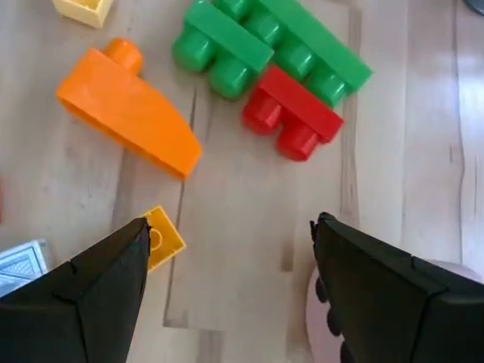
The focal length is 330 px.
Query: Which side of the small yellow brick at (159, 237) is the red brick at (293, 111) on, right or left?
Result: right
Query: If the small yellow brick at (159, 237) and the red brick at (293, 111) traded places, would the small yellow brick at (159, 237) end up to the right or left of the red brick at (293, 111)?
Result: right
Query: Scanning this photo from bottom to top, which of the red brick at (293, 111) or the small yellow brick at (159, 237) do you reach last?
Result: the red brick
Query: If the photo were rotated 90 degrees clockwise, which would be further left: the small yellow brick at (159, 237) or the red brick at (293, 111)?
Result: the small yellow brick
